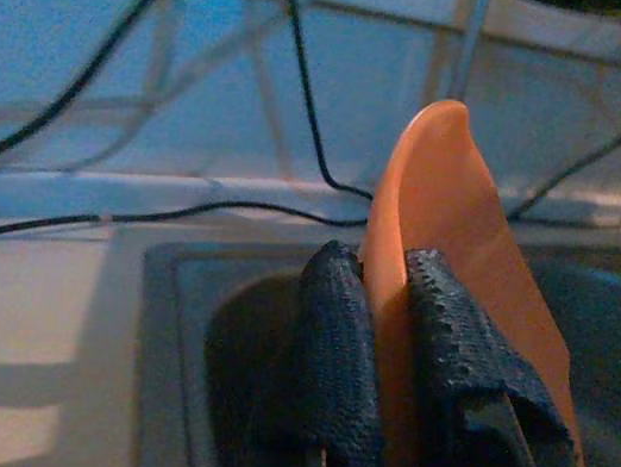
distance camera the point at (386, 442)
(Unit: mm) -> About 64 millimetres.
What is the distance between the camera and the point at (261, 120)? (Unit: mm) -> About 428 millimetres.
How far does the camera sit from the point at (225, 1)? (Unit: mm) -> About 371 millimetres.
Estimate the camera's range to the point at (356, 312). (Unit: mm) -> About 69 millimetres.
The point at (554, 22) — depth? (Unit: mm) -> About 442 millimetres.
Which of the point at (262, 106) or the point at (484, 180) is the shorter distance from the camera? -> The point at (484, 180).
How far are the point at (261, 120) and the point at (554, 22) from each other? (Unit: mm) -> About 294 millimetres.
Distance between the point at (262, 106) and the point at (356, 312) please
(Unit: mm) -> About 376 millimetres.
